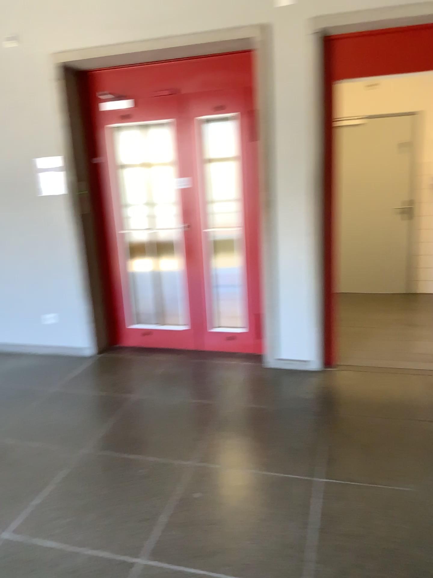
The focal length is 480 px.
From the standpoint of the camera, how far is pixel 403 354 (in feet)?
12.8

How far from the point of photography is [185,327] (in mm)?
4258

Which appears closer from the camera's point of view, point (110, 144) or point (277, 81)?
point (277, 81)

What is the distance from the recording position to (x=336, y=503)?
7.29ft

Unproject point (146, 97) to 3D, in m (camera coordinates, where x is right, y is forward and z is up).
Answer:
(-0.55, 3.86, 1.49)

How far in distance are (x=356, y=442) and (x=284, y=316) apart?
4.03ft

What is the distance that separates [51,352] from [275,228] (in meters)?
2.37

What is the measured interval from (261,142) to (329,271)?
3.51 ft

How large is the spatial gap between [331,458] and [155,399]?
4.31ft

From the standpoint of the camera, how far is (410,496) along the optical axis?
2.24 m

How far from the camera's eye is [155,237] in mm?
4129

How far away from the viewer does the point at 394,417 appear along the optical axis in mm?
2939

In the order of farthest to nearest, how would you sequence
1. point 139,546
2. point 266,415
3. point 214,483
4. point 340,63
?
point 340,63 → point 266,415 → point 214,483 → point 139,546

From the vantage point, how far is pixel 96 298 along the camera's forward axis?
14.1ft

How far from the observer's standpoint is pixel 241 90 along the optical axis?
363cm

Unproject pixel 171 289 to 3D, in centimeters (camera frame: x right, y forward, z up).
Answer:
(-39, 420, -6)

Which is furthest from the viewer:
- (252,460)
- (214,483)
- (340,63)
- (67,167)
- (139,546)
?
(67,167)

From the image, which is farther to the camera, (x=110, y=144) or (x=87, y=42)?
(x=110, y=144)

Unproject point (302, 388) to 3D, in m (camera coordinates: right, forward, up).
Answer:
(0.61, 3.40, -0.75)

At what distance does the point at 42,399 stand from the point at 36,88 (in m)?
2.45

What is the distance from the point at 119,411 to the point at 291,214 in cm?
183

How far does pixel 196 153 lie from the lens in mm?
3836

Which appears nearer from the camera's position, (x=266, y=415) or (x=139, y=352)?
(x=266, y=415)
